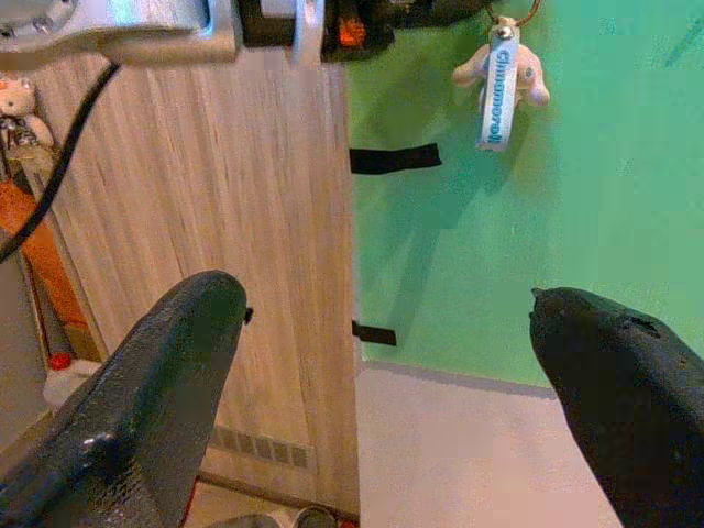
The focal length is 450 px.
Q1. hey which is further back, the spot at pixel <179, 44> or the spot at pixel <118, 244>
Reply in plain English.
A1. In this photo, of the spot at pixel <179, 44> and the spot at pixel <118, 244>, the more distant one is the spot at pixel <118, 244>.

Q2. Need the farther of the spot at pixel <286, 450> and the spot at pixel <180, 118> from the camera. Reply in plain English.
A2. Of the spot at pixel <286, 450> and the spot at pixel <180, 118>, the more distant from the viewpoint is the spot at pixel <286, 450>.

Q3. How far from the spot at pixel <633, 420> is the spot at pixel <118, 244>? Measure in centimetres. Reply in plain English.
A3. A straight line from the spot at pixel <118, 244> to the spot at pixel <633, 420> would be 77.5 centimeters long.

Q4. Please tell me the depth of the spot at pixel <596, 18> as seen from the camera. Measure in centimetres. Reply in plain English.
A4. The spot at pixel <596, 18> is at a depth of 23.0 centimeters.

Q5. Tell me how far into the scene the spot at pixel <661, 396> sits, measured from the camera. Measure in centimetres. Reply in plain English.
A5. The distance between the lens and the spot at pixel <661, 396> is 6.4 centimeters.

